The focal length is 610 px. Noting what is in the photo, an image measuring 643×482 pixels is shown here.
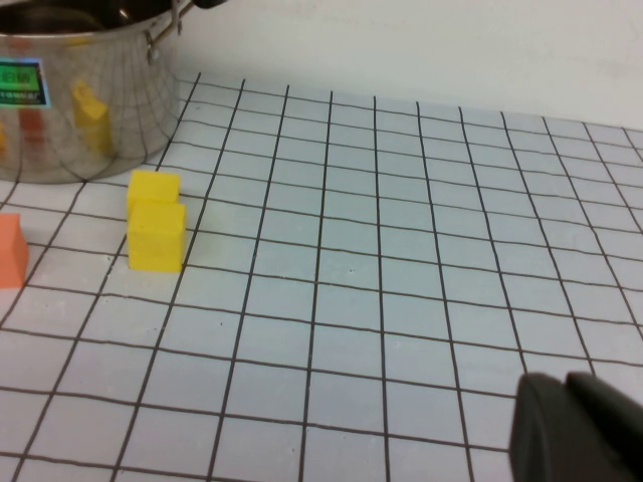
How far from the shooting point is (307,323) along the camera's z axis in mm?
436

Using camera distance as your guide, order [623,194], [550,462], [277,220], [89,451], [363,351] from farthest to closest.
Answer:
1. [623,194]
2. [277,220]
3. [363,351]
4. [89,451]
5. [550,462]

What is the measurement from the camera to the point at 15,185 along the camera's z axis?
0.51 metres

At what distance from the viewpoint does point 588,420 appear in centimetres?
9.5

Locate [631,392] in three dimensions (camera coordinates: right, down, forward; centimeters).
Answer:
(22.2, 9.8, 43.8)

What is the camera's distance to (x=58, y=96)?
46.6 centimetres

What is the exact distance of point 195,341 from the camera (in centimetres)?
40.9

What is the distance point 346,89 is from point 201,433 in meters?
0.50

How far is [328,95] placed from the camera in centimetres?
70.4

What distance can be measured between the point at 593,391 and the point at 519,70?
68.7 cm

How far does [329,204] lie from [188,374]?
0.22 metres

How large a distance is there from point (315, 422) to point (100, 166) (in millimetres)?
300

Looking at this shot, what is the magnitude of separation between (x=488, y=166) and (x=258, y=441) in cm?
41.0

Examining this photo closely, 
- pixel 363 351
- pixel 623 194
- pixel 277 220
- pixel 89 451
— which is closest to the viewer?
pixel 89 451

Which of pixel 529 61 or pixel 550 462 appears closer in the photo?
pixel 550 462

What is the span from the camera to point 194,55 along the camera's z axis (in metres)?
0.71

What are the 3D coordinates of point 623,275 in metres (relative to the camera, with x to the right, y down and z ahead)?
(0.266, 0.019, 0.539)

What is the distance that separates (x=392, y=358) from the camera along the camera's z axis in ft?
1.39

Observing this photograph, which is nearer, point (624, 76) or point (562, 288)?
point (562, 288)

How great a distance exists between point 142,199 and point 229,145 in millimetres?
161

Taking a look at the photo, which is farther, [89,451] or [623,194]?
[623,194]

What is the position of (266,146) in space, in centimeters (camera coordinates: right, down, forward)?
(-5.3, -10.8, 60.6)

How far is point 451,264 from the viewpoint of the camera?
20.17 inches
